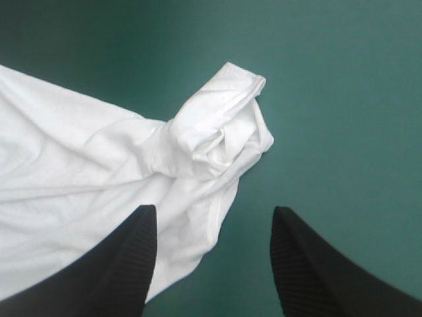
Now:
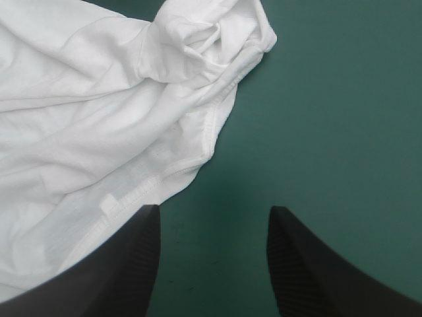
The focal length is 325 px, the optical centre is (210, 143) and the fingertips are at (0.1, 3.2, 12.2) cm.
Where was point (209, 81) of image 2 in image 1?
[213, 176]
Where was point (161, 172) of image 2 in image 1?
[169, 257]
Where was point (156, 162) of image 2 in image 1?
[164, 247]
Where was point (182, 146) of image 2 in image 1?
[189, 234]
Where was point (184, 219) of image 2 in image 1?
[190, 301]
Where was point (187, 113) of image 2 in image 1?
[194, 205]
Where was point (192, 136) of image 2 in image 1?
[198, 225]
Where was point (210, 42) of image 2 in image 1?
[215, 144]
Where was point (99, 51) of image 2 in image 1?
[117, 147]
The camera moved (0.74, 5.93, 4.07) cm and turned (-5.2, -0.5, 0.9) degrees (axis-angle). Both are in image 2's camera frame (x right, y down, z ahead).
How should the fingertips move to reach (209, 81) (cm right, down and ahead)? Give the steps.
In image 1: (213, 176)
Lens distortion: small
With the camera's turn undone = (213, 176) rotated by (5.2, 0.5, -0.9) degrees = (216, 146)
Shift in y = 146 - 81 = 65 px
Pixels from centre = 146 - 143 = 3 px
Depth = (focal length * move down - pixels from centre * move ahead) / shift = (325 * 5.93 - 3 * 4.07) / 65 = (1927.25 - 12.21) / 65 = 1915.04 / 65 = 29.5 cm
Right of the camera = (x - centre x) * depth / focal length = (209 - 210) * 29.5 / 325 = -0.1 cm
Down from the camera = (y - centre y) * depth / focal length = (81 - 143) * 29.5 / 325 = -5.6 cm
Offset = (right, down, depth) - fingertips = (-0.1, -5.6, 29.5) - (0.1, 3.2, 12.2) = (-0.2, -8.8, 17.3) cm
Between the fingers? no
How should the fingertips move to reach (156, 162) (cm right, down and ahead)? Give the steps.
In image 1: (164, 247)
Lens distortion: small
With the camera's turn undone = (164, 247) rotated by (5.2, 0.5, -0.9) degrees = (169, 216)
Shift in y = 216 - 162 = 54 px
Pixels from centre = 216 - 143 = 73 px
Depth = (focal length * move down - pixels from centre * move ahead) / shift = (325 * 5.93 - 73 * 4.07) / 54 = (1927.25 - 297.11) / 54 = 1630.14 / 54 = 30.2 cm
Right of the camera = (x - centre x) * depth / focal length = (156 - 210) * 30.2 / 325 = -5.0 cm
Down from the camera = (y - centre y) * depth / focal length = (162 - 143) * 30.2 / 325 = 1.8 cm
Offset = (right, down, depth) - fingertips = (-5.0, 1.8, 30.2) - (0.1, 3.2, 12.2) = (-5.1, -1.4, 18.0) cm
Between the fingers? no
